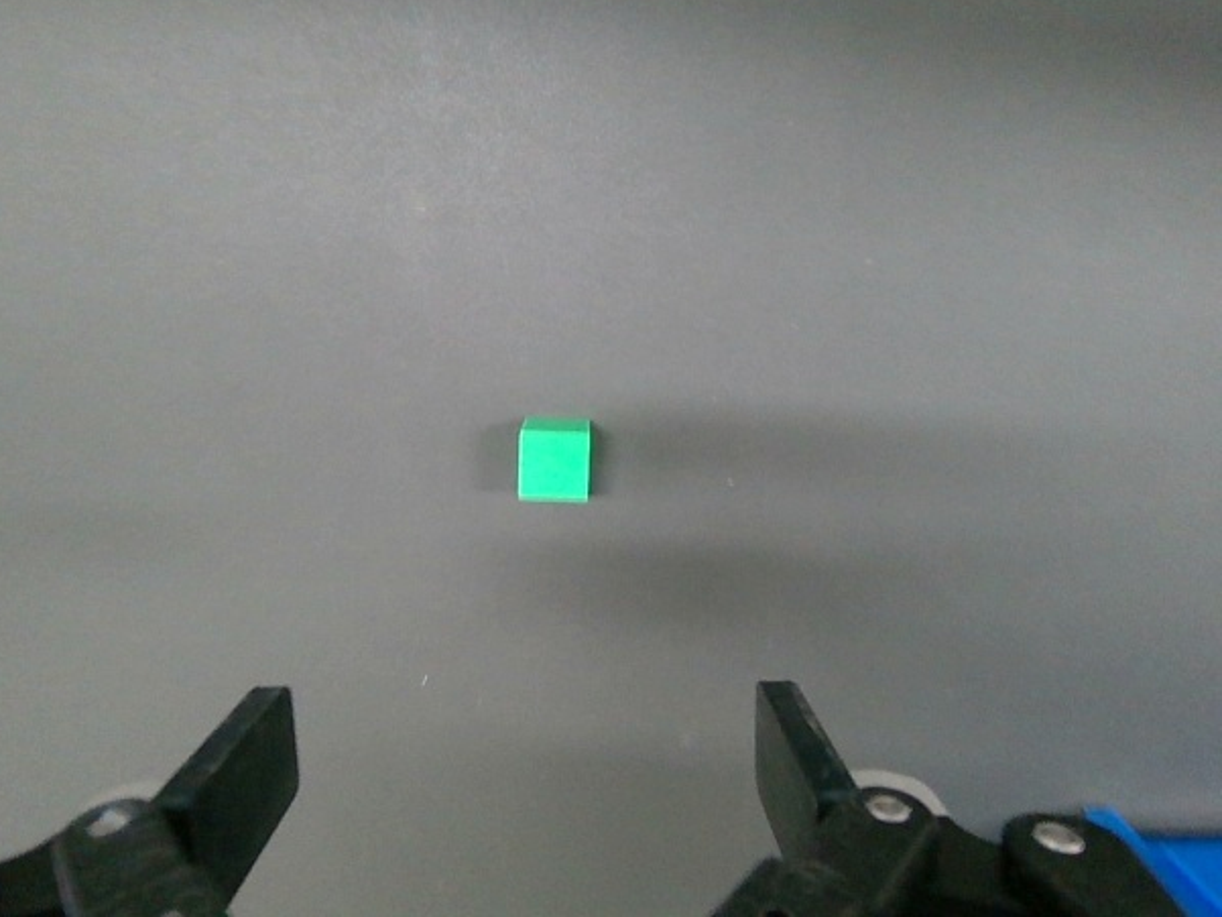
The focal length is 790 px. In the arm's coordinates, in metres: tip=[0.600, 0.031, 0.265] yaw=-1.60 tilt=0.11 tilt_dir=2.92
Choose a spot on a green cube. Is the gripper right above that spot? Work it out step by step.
Green cube: at (552, 444)
Going straight down, the gripper lands at: (567, 466)
Gap right in the image ~ -0.008 m
Gap up in the image ~ 0.012 m
Image right, in the arm's axes = (cos(yaw), sin(yaw)) = (cos(-1.60), sin(-1.60)) = (-0.029, -1.000)
Image up, in the arm's axes = (-sin(yaw), cos(yaw)) = (1.000, -0.029)
Move = gap right * image right + gap up * image up = -0.008 * (-0.029, -1.000) + 0.012 * (1.000, -0.029) = (0.012, 0.008) m
Goal = tip + move = (0.600, 0.031) + (0.012, 0.008) = (0.612, 0.039) m
Length of the move = sqrt(0.012**2 + 0.008**2) = 0.014 m
Lined up (within 0.02 m)? 0.014 < 0.02, so yes
